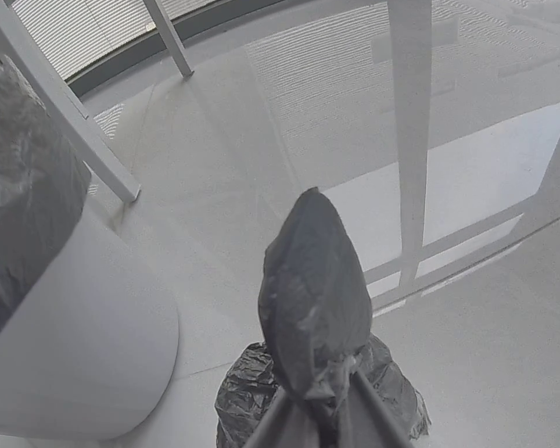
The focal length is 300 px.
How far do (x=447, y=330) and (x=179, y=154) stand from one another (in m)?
0.42

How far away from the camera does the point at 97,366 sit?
174mm

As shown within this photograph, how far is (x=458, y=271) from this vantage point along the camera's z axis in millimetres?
214

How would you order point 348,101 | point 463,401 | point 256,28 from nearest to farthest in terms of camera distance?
point 463,401 → point 348,101 → point 256,28

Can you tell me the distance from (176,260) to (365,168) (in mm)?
227

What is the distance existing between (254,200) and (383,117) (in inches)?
7.45

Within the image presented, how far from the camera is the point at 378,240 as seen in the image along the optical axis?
25.6cm

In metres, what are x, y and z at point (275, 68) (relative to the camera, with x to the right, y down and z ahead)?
(-0.014, -0.287, 0.517)

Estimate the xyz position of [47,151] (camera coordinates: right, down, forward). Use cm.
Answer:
(-14.3, -4.2, 15.8)

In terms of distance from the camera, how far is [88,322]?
0.567ft

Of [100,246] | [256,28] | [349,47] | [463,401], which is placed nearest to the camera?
[463,401]

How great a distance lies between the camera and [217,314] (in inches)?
10.61

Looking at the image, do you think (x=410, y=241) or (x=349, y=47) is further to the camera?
(x=349, y=47)

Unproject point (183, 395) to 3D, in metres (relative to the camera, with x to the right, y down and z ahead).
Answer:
(-0.085, 0.145, 0.235)

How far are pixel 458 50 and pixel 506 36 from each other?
0.388 feet

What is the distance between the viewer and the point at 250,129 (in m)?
0.42

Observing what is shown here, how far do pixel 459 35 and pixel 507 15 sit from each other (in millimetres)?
165

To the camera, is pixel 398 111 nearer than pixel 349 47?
Yes

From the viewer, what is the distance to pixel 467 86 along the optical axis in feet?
1.08

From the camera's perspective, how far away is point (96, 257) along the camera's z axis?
193 millimetres

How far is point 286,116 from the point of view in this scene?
1.347 feet

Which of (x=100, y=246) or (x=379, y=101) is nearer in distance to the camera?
(x=100, y=246)

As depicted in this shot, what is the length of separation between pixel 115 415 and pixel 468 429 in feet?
0.82
